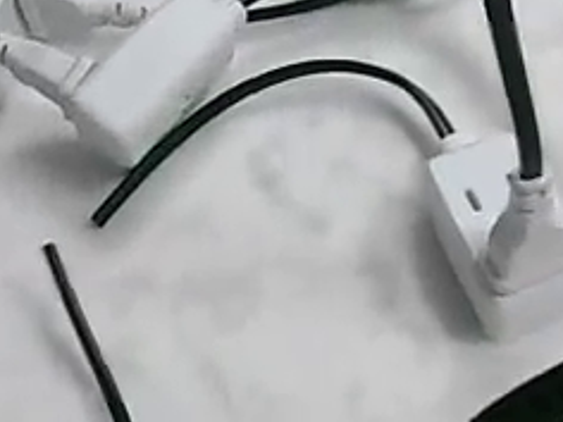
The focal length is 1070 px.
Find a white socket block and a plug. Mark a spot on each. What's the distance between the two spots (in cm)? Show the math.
White socket block: at (471, 175), depth ≈ 27.6 cm
Plug: at (502, 230), depth ≈ 25.1 cm
Difference across the image ≈ 1.6 cm
Depth difference = 27.6 - 25.1 = 2.5 cm
Total distance = √(difference across the image² + depth difference²) = √(1.6² + 2.5²) = 3.0 cm
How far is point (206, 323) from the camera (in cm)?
28.7
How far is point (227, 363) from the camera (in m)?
0.281
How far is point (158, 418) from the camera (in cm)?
27.6
